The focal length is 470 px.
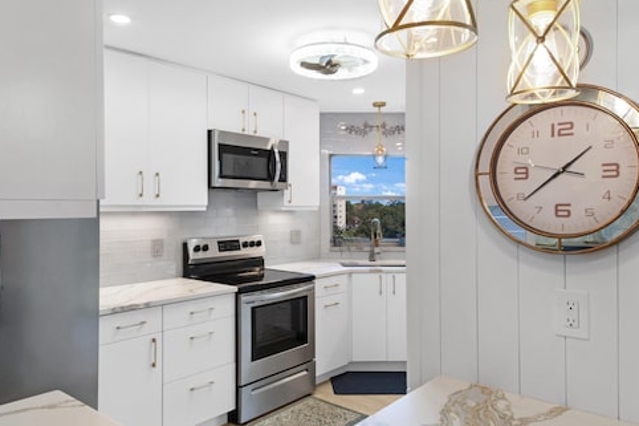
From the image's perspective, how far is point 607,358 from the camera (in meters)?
1.25

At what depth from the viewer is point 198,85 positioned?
3209 millimetres

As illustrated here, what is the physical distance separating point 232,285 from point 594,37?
2402mm

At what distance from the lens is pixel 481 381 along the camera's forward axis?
1.45 metres

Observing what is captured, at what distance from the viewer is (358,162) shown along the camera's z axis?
15.6 ft

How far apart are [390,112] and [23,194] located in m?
4.02

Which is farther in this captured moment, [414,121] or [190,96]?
[190,96]

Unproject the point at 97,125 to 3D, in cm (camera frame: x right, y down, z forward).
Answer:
(-50, -20, 105)

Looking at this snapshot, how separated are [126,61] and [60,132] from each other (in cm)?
204

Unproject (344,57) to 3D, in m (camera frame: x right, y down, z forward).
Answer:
(0.14, -0.89, 2.72)

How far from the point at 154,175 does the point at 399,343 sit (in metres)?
2.42

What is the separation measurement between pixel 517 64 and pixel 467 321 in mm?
790

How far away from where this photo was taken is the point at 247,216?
393 centimetres

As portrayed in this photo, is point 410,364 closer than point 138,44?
Yes

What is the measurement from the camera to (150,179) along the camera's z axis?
2947 mm

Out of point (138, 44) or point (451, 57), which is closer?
point (451, 57)

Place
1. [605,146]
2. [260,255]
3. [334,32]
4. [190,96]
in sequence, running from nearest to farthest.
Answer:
[605,146] < [334,32] < [190,96] < [260,255]

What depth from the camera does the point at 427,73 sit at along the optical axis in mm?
1554

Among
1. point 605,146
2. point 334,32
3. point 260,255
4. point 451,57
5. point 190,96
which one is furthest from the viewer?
point 260,255

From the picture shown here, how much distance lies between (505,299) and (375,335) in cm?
274

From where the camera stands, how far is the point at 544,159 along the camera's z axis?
131 cm

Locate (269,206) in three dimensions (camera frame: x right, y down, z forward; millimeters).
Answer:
(-421, -55, 3967)

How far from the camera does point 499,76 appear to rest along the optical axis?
4.61 ft
